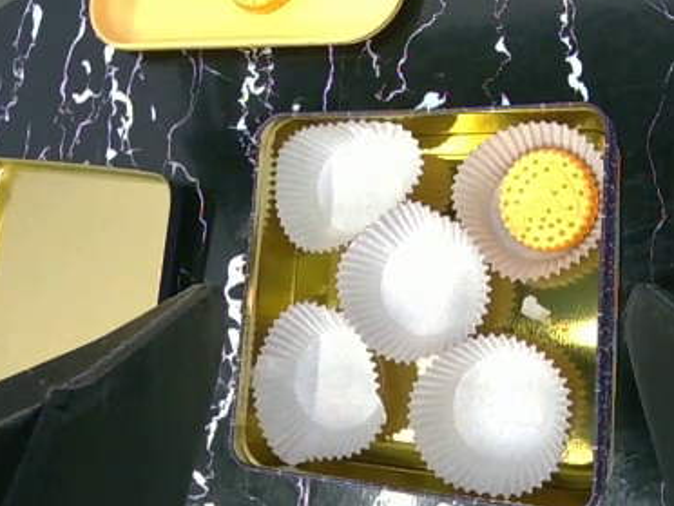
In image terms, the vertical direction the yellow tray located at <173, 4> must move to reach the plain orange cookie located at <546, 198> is down.
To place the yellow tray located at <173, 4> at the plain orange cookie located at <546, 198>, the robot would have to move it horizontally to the right in the image.
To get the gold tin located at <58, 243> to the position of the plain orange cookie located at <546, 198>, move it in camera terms 0.292 m to the right, 0.027 m up and 0.118 m back.
